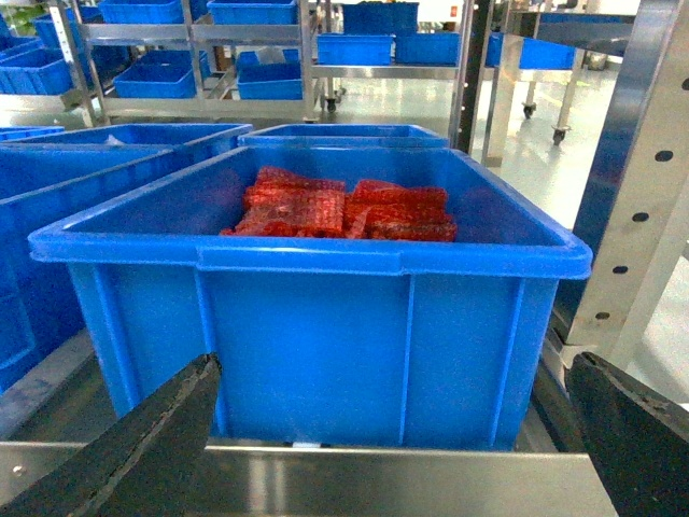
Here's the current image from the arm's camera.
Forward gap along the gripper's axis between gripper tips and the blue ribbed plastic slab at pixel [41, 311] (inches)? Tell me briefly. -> 9.5in forward.
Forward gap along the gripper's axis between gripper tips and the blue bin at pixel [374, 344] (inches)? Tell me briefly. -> 5.6in forward.
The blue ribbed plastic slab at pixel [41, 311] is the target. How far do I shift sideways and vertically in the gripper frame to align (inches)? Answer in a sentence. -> Go 11.7in to the left and 6.4in down.
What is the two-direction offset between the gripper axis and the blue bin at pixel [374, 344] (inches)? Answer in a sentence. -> Shift 0.1in to the right and 4.5in down.
